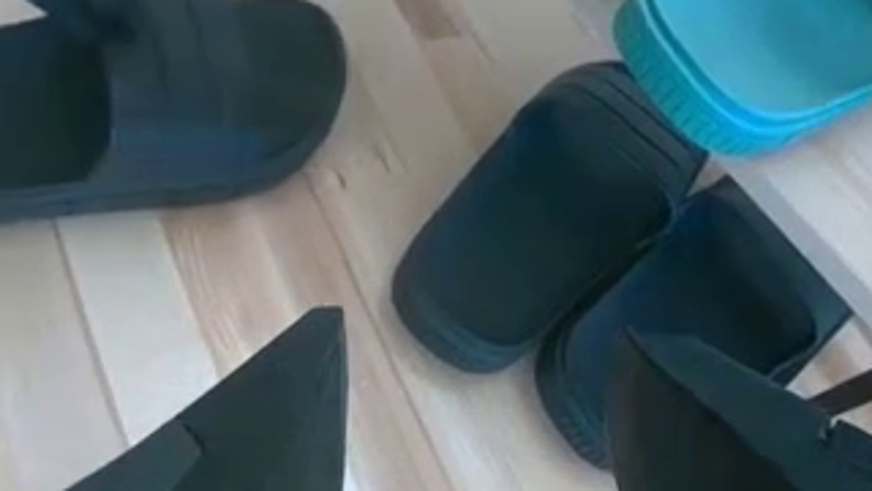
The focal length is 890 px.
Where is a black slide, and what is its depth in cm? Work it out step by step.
Pixel: (549, 219)
Edge pixels: (481, 162), (604, 286)
Size in the image = sqrt((604 - 481)^2 + (286 - 162)^2) = 175 px
Real size ≈ 8.6 cm
Depth = focal length * real size / size in the image = 890 * 8.6 / 175 = 43.7 cm
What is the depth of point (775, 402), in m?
0.078
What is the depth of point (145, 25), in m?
0.400
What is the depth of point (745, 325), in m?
0.439
